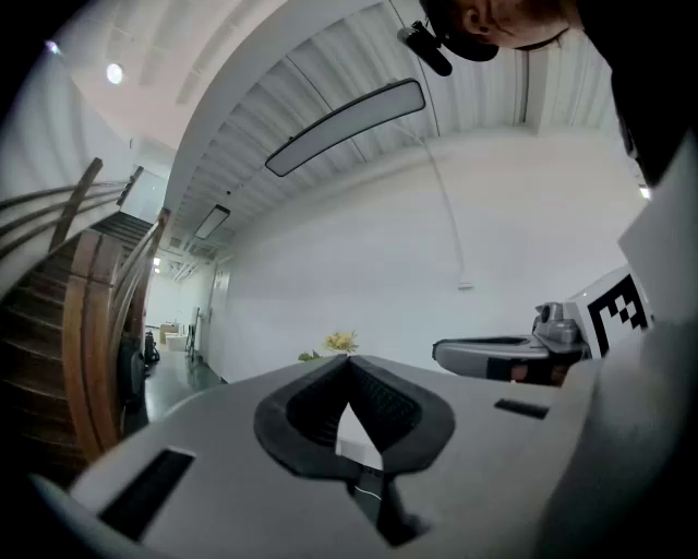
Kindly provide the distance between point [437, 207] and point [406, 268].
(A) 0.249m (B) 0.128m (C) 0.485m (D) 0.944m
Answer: C
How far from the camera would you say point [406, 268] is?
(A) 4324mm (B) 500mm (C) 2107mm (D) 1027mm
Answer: D
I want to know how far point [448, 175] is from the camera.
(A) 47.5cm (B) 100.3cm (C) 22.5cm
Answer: B
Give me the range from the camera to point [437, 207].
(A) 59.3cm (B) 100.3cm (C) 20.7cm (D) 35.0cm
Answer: B
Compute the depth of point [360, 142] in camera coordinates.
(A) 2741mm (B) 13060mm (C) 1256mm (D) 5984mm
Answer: C
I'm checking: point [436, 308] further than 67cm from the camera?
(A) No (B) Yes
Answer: B
